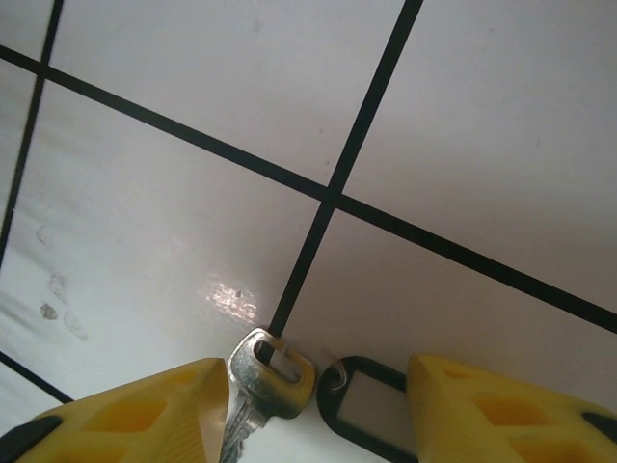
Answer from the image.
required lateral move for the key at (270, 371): left
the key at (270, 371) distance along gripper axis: 0.9 centimeters
